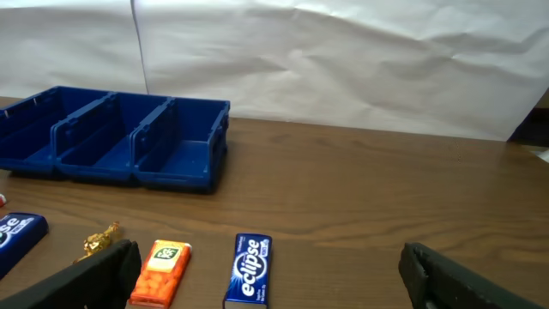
In the approach direction, what's the distance between the fingertips and the blue pack near (246, 292)? Answer in a sentence.
Answer: For the fingertips to be even with the blue pack near (246, 292), the arm must advance 3.3 inches.
how far is the blue pack near (246, 292) off the gripper centerline, left or right? Answer in a sentence.
Answer: For the fingers to line up with the blue pack near (246, 292), the hand should shift 1.0 inches left.
how far is the orange box near (163, 269) away from the gripper tips
Answer in a sentence.
Answer: Measured at the fingertips, my distance to the orange box near (163, 269) is 8.0 inches.
